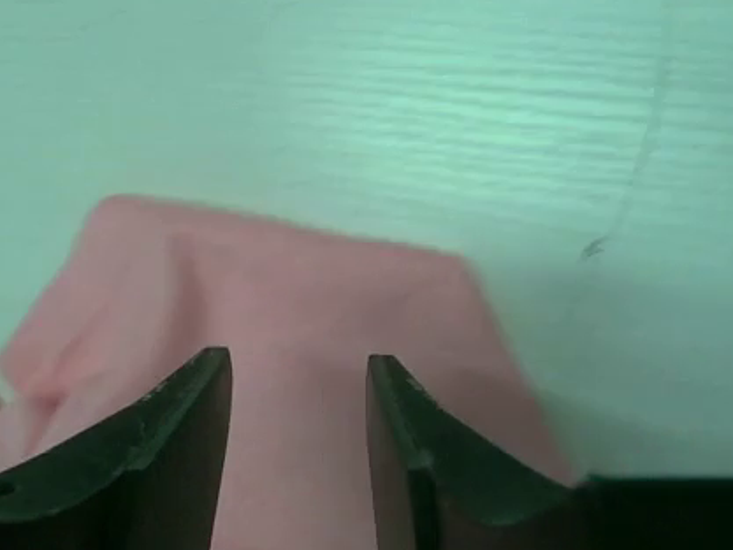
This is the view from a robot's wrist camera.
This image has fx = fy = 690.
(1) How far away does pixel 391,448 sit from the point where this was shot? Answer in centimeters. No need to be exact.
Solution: approx. 10 centimeters
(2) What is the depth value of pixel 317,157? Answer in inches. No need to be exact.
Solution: approx. 8 inches
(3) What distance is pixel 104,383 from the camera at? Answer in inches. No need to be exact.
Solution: approx. 9 inches
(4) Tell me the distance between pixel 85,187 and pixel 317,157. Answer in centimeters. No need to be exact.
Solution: approx. 9 centimeters
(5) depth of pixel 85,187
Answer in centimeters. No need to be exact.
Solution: approx. 23 centimeters
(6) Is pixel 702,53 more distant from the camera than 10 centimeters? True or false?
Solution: true
